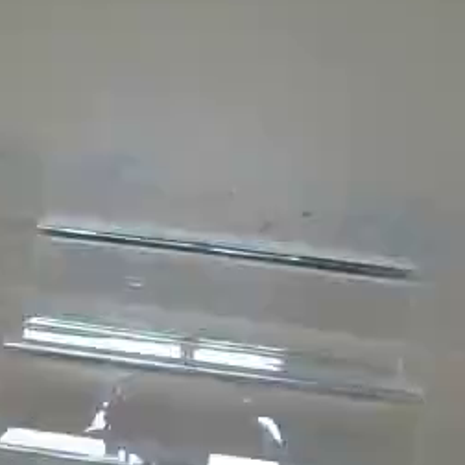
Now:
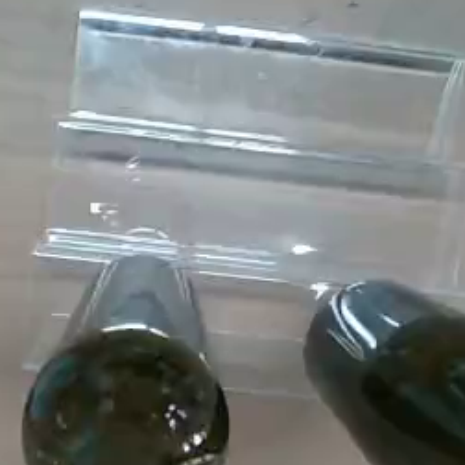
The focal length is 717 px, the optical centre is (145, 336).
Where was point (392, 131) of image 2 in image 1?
[349, 336]
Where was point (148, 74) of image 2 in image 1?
[107, 279]
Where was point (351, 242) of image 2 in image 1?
[311, 444]
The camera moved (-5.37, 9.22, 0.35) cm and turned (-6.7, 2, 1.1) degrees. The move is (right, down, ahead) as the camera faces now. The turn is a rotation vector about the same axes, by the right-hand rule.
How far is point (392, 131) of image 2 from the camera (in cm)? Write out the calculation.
Match in image 1: (349, 336)
Lens distortion: small
Without the rotation = (349, 336) rotated by (6.7, -2, -1.1) degrees = (323, 248)
Shift in y = 248 - 131 = 117 px
Pixels from centre = 248 - 336 = -88 px
Depth = (focal length * move down - pixels from centre * move ahead) / shift = (717 * 9.22 - (-88) * 0.35) / 117 = (6610.74 - (-30.8)) / 117 = 6641.54 / 117 = 56.8 cm
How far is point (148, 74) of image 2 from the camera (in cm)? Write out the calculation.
Match in image 1: (107, 279)
Lens distortion: small
Without the rotation = (107, 279) rotated by (6.7, -2, -1.1) degrees = (79, 194)
Shift in y = 194 - 74 = 120 px
Pixels from centre = 194 - 336 = -142 px
Depth = (focal length * move down - pixels from centre * move ahead) / shift = (717 * 9.22 - (-142) * 0.35) / 120 = (6610.74 - (-49.7)) / 120 = 6660.44 / 120 = 55.5 cm
